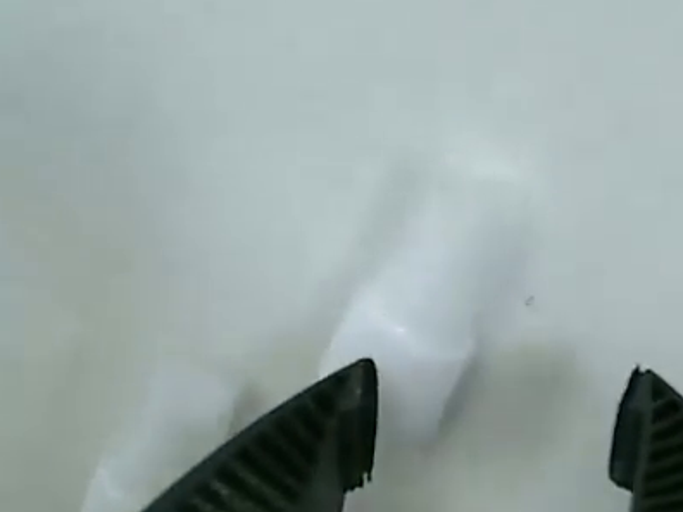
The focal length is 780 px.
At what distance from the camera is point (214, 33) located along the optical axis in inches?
5.30

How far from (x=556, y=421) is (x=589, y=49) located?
0.213ft

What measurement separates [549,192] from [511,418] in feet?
0.14

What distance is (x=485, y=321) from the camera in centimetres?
13.6

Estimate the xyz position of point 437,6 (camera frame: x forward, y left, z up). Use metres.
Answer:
(0.126, -0.015, 0.040)

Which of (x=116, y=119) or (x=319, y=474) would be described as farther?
(x=116, y=119)

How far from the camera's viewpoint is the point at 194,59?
0.14m

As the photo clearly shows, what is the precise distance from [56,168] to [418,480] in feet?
0.29

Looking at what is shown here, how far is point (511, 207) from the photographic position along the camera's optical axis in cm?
13.1

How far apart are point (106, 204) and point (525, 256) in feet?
0.25

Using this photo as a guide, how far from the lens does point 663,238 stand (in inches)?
4.97

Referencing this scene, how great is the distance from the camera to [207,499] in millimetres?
99

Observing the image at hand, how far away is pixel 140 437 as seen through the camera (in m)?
0.16

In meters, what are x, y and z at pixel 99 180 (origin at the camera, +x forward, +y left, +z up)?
(0.145, 0.043, 0.013)

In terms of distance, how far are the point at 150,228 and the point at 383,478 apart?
0.06 metres

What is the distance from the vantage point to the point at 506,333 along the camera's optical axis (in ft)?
0.45

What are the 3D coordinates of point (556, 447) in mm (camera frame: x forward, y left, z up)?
(139, -40, -35)

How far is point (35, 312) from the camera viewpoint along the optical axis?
0.508 feet

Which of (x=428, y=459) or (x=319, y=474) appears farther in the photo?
(x=428, y=459)

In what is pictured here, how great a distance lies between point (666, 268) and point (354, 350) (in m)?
0.06
